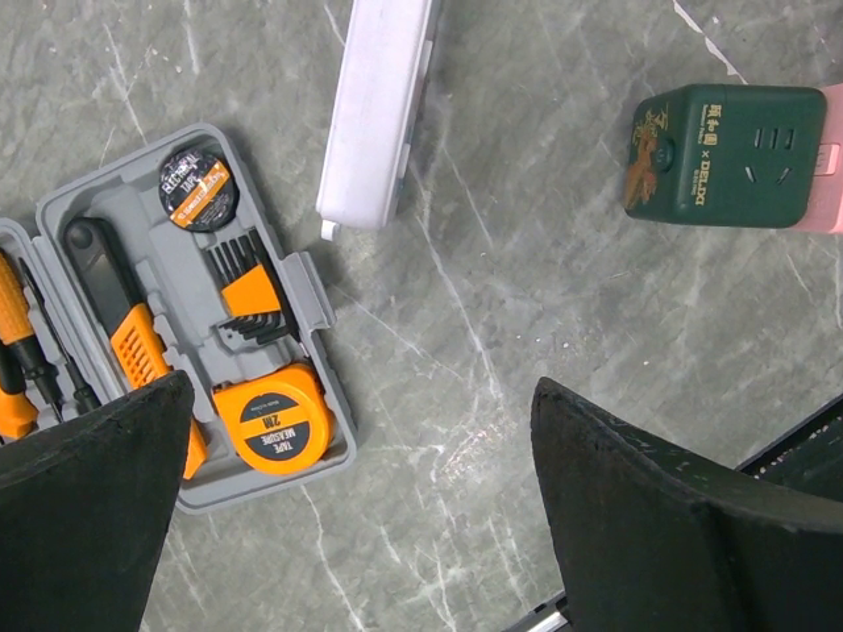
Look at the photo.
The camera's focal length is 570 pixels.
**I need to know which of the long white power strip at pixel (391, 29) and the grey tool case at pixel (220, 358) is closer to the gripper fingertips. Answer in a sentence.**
Relative to the fingertips, the closer of the long white power strip and the grey tool case is the long white power strip.

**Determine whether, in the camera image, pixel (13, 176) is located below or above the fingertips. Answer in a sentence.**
Pixel (13, 176) appears above the fingertips in the camera image.

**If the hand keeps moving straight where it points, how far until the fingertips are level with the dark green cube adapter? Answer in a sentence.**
Projected onto the approach axis, the distance from the fingertips to the dark green cube adapter comes to 121mm.

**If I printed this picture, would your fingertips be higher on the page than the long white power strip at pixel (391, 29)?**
No.

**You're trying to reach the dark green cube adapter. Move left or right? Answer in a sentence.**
To bring the tool in line with the dark green cube adapter, nudge it right.

